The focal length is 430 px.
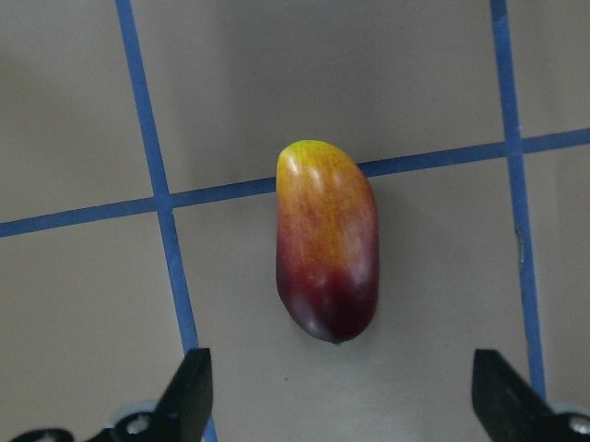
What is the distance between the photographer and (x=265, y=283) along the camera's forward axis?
1.002 feet

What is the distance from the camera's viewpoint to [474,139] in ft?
0.935

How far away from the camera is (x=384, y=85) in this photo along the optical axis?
28.1cm

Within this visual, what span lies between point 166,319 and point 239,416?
0.300 ft

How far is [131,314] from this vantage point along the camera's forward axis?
0.312m

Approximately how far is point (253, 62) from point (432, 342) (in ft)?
0.755

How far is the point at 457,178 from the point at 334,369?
162 mm

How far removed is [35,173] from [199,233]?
0.394ft

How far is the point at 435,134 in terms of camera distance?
285mm

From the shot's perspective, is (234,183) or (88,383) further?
(88,383)

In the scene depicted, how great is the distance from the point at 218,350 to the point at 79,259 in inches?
4.65

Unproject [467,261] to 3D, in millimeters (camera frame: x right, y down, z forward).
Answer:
(114, 29, 299)

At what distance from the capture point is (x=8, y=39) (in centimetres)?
28.3

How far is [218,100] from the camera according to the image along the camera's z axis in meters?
0.286

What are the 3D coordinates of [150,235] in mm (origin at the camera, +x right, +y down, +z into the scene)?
(-106, 11, 302)

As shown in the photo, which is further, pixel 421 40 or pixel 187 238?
pixel 187 238

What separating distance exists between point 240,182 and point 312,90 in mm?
78

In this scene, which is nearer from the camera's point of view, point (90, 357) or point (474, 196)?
point (474, 196)

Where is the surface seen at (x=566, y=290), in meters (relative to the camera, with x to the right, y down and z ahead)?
(0.184, 0.049, 0.300)

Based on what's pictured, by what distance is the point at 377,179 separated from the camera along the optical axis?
0.955ft

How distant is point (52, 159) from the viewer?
0.968 ft
